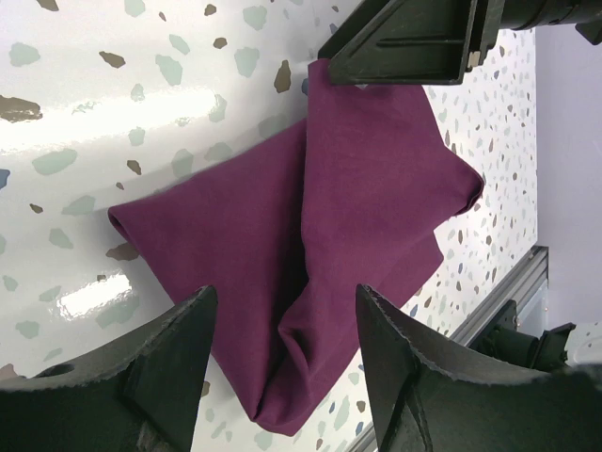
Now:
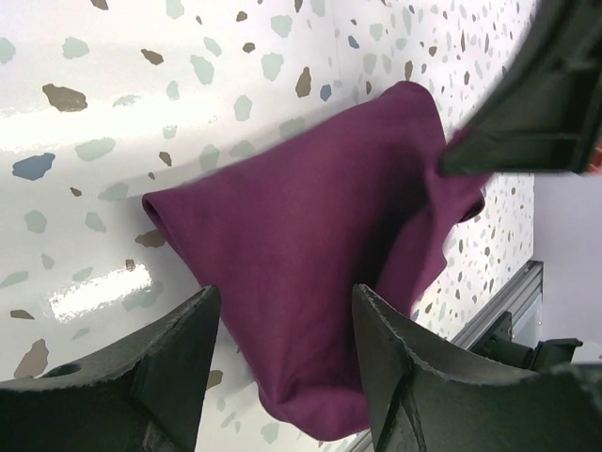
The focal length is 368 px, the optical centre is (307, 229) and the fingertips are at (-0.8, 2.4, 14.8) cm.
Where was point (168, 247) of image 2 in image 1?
[142, 260]
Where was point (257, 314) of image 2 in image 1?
[233, 328]
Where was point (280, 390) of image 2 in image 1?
[261, 401]
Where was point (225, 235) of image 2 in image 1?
[196, 247]
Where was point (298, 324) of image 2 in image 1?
[279, 335]
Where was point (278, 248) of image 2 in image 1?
[254, 257]
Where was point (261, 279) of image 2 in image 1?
[237, 291]
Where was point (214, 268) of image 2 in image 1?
[187, 283]
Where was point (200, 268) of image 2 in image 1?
[172, 283]
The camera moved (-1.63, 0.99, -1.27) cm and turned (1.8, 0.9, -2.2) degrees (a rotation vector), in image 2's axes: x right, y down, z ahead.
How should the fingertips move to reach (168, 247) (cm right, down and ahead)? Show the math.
Match in image 1: (142, 260)
Lens distortion: small
With the camera's turn undone = (142, 260) rotated by (-1.8, -0.9, 2.2) degrees = (133, 265)
Shift in x = 133 - 168 = -35 px
Pixels from centre = 133 - 307 = -174 px
Depth = (focal length * move right - pixels from centre * move ahead) / shift = (368 * (-1.63) - (-174) * (-1.27)) / (-35) = (-599.84 - 220.98) / (-35) = -820.82 / (-35) = 23.5 cm
Right of the camera = (x - centre x) * depth / focal length = (168 - 307) * 23.5 / 368 = -8.9 cm
Down from the camera = (y - centre y) * depth / focal length = (247 - 229) * 23.5 / 368 = 1.1 cm
Offset = (right, down, depth) - fingertips = (-8.9, 1.1, 23.5) - (-0.8, 2.4, 14.8) = (-8.1, -1.3, 8.7) cm
Between the fingers? no
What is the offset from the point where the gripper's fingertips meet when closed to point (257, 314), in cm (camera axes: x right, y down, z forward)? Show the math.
Match in image 1: (233, 328)
Lens distortion: small
With the camera's turn undone = (233, 328) rotated by (-1.8, -0.9, 2.2) degrees = (222, 338)
Shift in x = 222 - 257 = -35 px
Pixels from centre = 222 - 307 = -85 px
Depth = (focal length * move right - pixels from centre * move ahead) / shift = (368 * (-1.63) - (-85) * (-1.27)) / (-35) = (-599.84 - 107.95) / (-35) = -707.79 / (-35) = 20.2 cm
Right of the camera = (x - centre x) * depth / focal length = (257 - 307) * 20.2 / 368 = -2.7 cm
Down from the camera = (y - centre y) * depth / focal length = (314 - 229) * 20.2 / 368 = 4.7 cm
Offset = (right, down, depth) - fingertips = (-2.7, 4.7, 20.2) - (-0.8, 2.4, 14.8) = (-1.9, 2.3, 5.4) cm
Between the fingers? no
